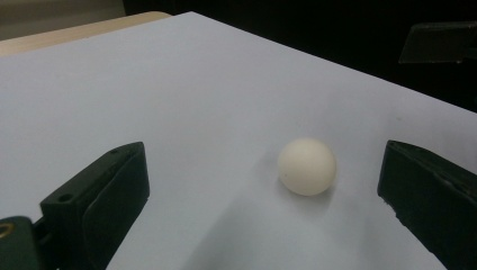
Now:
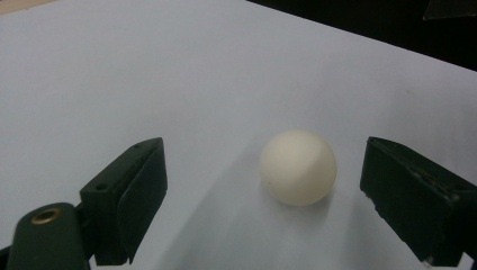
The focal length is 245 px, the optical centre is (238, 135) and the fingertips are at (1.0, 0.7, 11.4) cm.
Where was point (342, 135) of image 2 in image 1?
[343, 147]
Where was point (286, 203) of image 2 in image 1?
[297, 192]
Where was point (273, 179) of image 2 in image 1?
[289, 171]
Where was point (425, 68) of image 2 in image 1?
[414, 100]
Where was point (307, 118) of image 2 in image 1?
[314, 133]
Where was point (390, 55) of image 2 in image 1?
[385, 88]
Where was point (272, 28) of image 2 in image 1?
[283, 61]
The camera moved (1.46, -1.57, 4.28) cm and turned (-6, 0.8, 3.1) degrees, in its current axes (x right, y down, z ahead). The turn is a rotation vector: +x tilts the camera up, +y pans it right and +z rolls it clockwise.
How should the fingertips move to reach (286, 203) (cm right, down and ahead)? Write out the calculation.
Same point in image 1: (297, 192)
Lens distortion: small
Without the rotation = (297, 192) rotated by (6, -0.8, -3.1) degrees = (295, 162)
Parallax in y = 162 - 203 = -41 px
Pixels from centre = 162 - 135 = 27 px
Depth = (focal length * move down - pixels from centre * move ahead) / parallax = (245 * (-1.57) - 27 * 4.28) / (-41) = (-384.65 - 115.56) / (-41) = -500.21 / (-41) = 12.2 cm
Right of the camera = (x - centre x) * depth / focal length = (286 - 238) * 12.2 / 245 = 2.4 cm
Down from the camera = (y - centre y) * depth / focal length = (203 - 135) * 12.2 / 245 = 3.4 cm
Offset = (right, down, depth) - fingertips = (2.4, 3.4, 12.2) - (1.0, 0.7, 11.4) = (1.4, 2.7, 0.8) cm
If I closed now, would that point be between the fingertips? no
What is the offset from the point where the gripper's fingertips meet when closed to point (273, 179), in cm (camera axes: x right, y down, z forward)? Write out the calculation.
Same point in image 1: (289, 171)
Lens distortion: small
Without the rotation = (289, 171) rotated by (6, -0.8, -3.1) degrees = (286, 142)
Parallax in y = 142 - 179 = -37 px
Pixels from centre = 142 - 135 = 7 px
Depth = (focal length * move down - pixels from centre * move ahead) / parallax = (245 * (-1.57) - 7 * 4.28) / (-37) = (-384.65 - 29.96) / (-37) = -414.61 / (-37) = 11.2 cm
Right of the camera = (x - centre x) * depth / focal length = (273 - 238) * 11.2 / 245 = 1.6 cm
Down from the camera = (y - centre y) * depth / focal length = (179 - 135) * 11.2 / 245 = 2.0 cm
Offset = (right, down, depth) - fingertips = (1.6, 2.0, 11.2) - (1.0, 0.7, 11.4) = (0.6, 1.3, -0.2) cm
If I closed now, would that point be between the fingertips? maybe
